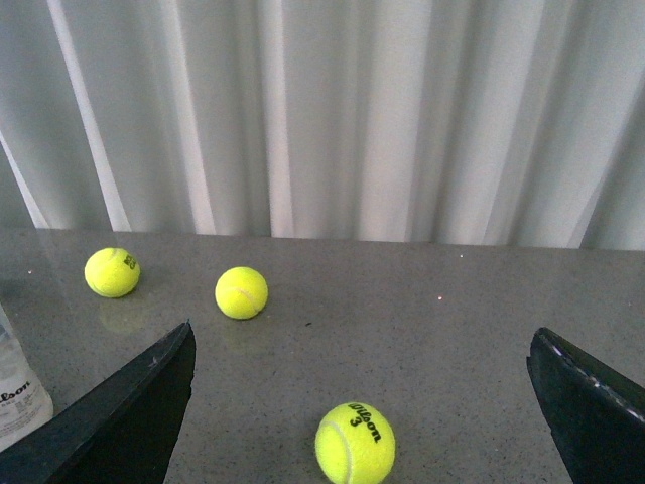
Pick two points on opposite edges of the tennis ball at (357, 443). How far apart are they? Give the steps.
Physical span ≈ 6.5 cm
Endpoints: (315, 443), (394, 443)
Span in pixels = 394 - 315 = 79 px
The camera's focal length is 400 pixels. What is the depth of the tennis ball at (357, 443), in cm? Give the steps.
Distance = focal length × physical span / span in pixels = 400 × 6.5 / 79 = 32.9 cm
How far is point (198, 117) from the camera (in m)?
0.60
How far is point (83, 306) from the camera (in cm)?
54.3
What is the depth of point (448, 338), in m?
0.51
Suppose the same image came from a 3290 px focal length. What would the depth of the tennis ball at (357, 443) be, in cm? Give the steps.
Distance = focal length × physical span / span in pixels = 3290 × 6.5 / 79 = 270.7 cm
